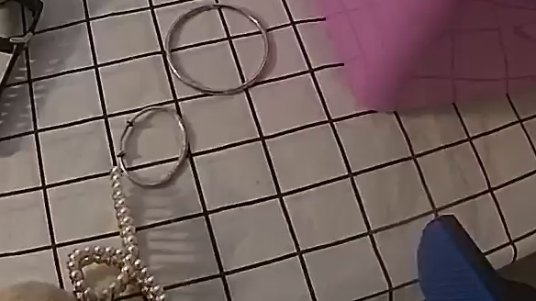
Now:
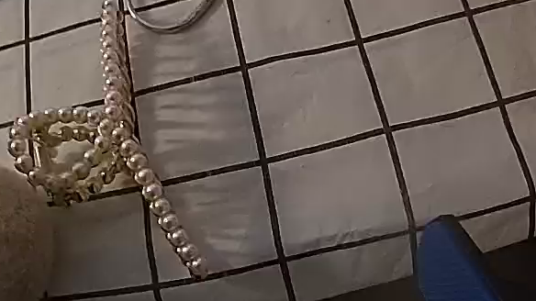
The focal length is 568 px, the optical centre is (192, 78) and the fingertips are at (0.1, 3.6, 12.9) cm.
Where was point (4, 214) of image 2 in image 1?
out of view
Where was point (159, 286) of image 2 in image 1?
out of view
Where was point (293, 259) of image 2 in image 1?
out of view
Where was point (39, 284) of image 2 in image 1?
out of view
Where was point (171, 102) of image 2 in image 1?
[157, 236]
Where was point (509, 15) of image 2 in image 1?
[376, 176]
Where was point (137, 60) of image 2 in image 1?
[130, 206]
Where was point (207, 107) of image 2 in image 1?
[182, 240]
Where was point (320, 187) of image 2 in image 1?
[258, 289]
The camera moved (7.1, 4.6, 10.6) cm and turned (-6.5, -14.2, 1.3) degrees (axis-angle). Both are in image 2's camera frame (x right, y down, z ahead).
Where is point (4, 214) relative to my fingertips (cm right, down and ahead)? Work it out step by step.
In image 1: out of view, so can't triangulate
Estimated depth ≈ 18.8 cm
Right of the camera ≈ -6.6 cm
Down from the camera ≈ 4.8 cm
From the fingertips = (right, down, depth) - fingertips = (-6.6, 4.8, 18.8) - (0.1, 3.6, 12.9) = (-6.7, 1.2, 5.9) cm
Would closing now pinch that exact spot? no
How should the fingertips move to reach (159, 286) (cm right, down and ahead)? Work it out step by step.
In image 1: out of view, so can't triangulate
Estimated depth ≈ 19.7 cm
Right of the camera ≈ -1.2 cm
Down from the camera ≈ 7.6 cm
From the fingertips = (right, down, depth) - fingertips = (-1.2, 7.6, 19.7) - (0.1, 3.6, 12.9) = (-1.3, 4.0, 6.8) cm
Would closing now pinch that exact spot? no
